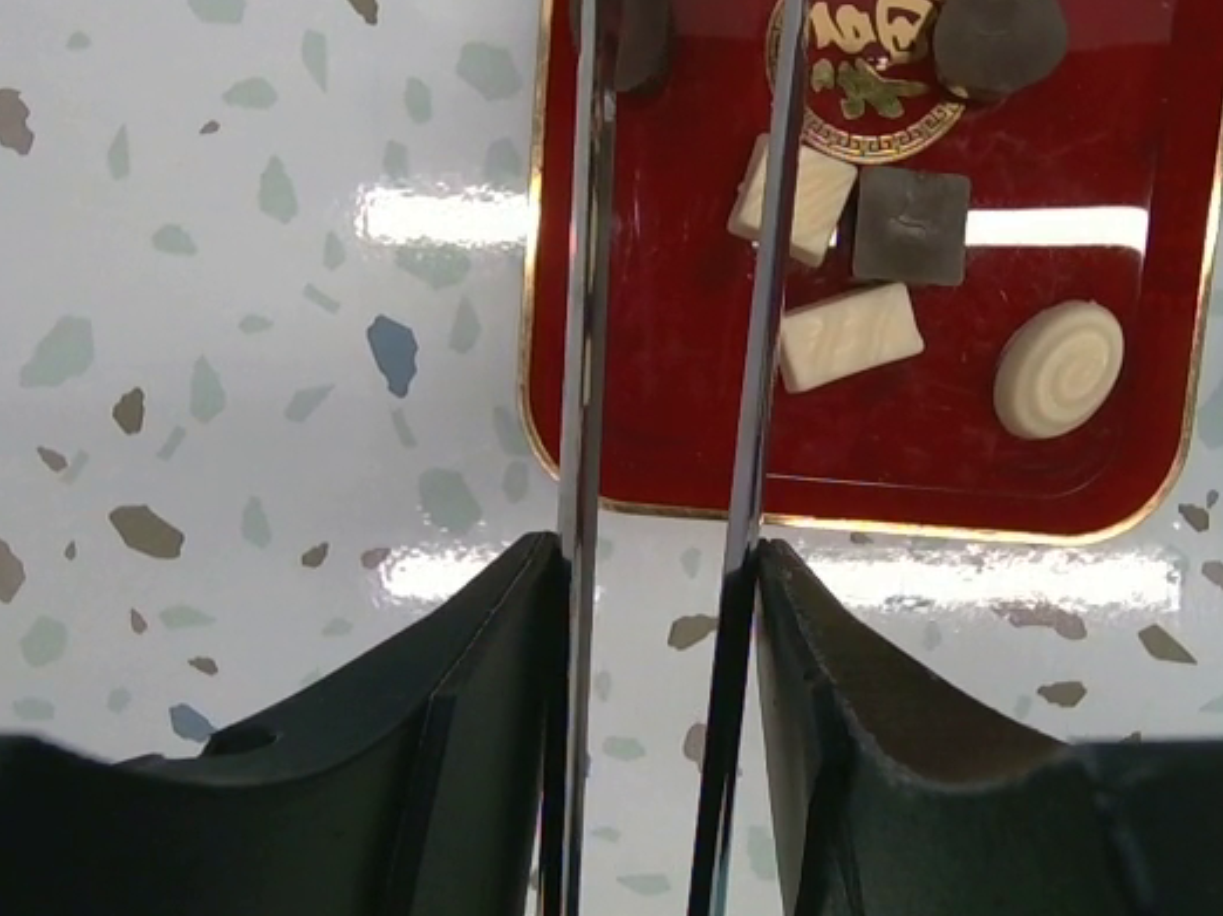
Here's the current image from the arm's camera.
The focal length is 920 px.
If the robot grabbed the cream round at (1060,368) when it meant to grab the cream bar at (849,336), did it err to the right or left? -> right
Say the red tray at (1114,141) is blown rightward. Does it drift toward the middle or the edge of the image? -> the edge
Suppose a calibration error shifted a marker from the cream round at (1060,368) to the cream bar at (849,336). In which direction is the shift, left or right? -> left
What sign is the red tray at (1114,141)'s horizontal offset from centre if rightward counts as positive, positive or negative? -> positive
